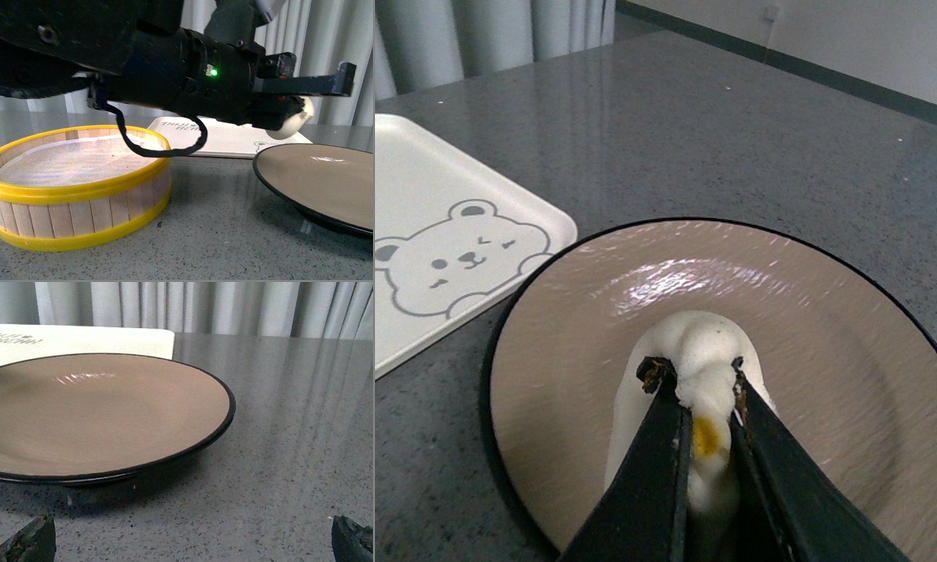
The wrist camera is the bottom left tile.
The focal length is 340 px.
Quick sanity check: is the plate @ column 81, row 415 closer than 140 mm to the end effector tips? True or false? False
